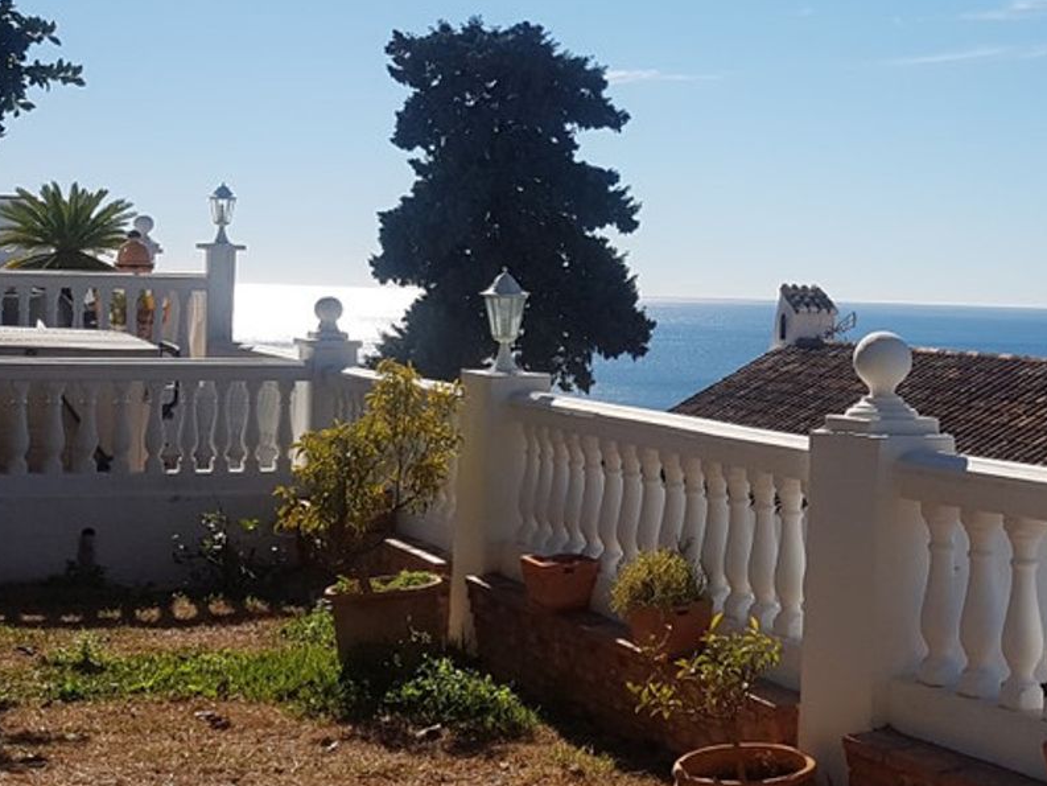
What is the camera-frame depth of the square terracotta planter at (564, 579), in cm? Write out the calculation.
Opposite edges: (520, 577), (599, 577)
True size across the view ≈ 30.3 cm
Size in pixels = 599 − 520 = 79 px
Focal length ≈ 1750 px
Distance = focal length × true size / size in pixels = 1750 × 30.3 / 79 = 671.2 cm
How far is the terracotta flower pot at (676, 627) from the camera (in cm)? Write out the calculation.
Opposite edges: (628, 630), (716, 622)
True size across the view ≈ 29.3 cm
Size in pixels = √((716 − 628)² + (630 − 622)²) = 88 px
Distance = focal length × true size / size in pixels = 1750 × 29.3 / 88 = 582.7 cm
